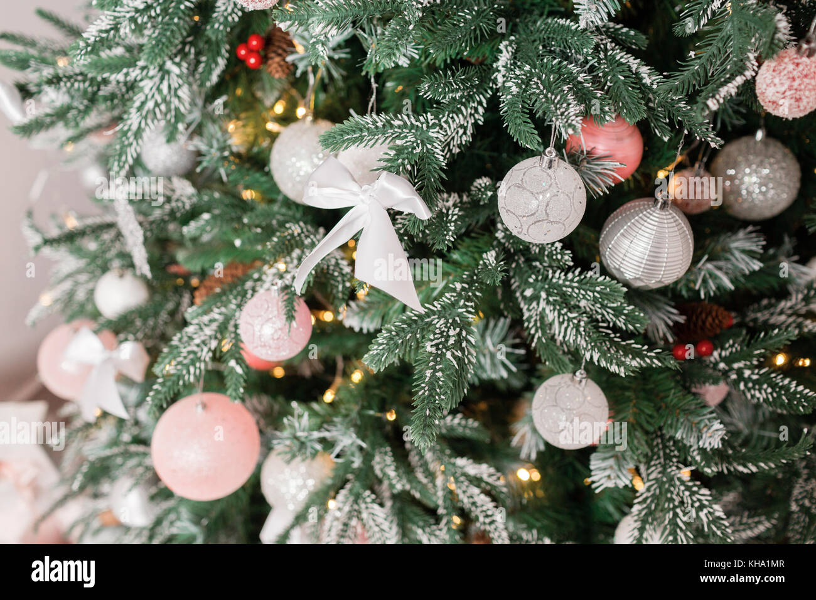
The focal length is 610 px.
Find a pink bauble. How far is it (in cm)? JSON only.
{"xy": [204, 447], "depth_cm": 47.2}
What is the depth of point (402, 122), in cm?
37.8
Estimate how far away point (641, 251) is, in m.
0.40
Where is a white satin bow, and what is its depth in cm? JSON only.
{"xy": [371, 224], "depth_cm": 38.0}
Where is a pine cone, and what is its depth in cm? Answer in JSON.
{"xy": [221, 281], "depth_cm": 55.5}
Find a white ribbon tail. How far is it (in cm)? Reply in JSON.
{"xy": [385, 260], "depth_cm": 37.2}
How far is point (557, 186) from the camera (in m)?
0.37
